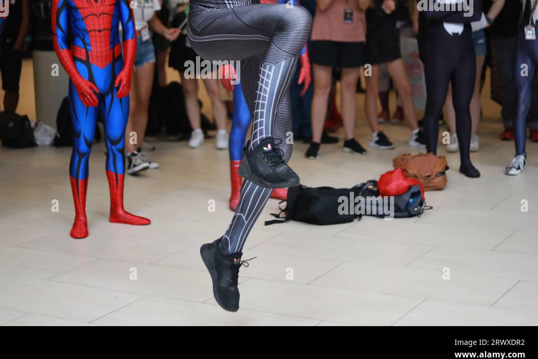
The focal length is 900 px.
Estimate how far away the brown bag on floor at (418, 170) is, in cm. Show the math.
Endpoints: (393, 167), (448, 167)
True size: about 37.5 cm
Size in pixels = 448 - 393 = 55 px
Distance from the camera = focal length * true size / size in pixels = 900 * 37.5 / 55 = 613.6 cm
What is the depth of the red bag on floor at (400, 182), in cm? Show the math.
Endpoints: (377, 184), (422, 184)
True size: about 28.1 cm
Size in pixels = 422 - 377 = 45 px
Distance from the camera = focal length * true size / size in pixels = 900 * 28.1 / 45 = 562.0 cm
